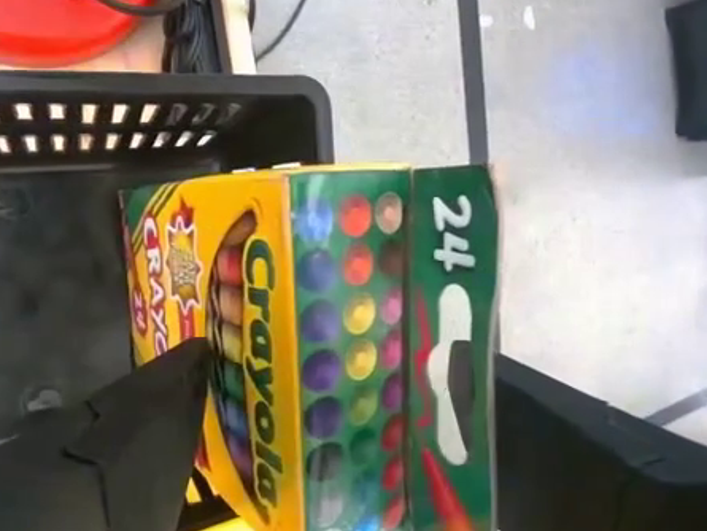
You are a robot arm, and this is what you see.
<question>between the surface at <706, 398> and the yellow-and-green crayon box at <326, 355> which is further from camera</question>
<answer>The surface at <706, 398></answer>
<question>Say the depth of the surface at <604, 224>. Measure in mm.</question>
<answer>1851 millimeters</answer>
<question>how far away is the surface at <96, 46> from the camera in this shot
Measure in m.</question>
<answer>0.245 meters</answer>
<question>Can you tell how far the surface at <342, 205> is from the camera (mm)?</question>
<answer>85 millimeters</answer>
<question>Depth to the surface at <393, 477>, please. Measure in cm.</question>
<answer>9.4 centimeters</answer>
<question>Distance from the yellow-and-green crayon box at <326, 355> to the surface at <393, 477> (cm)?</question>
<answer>2.7 centimeters</answer>
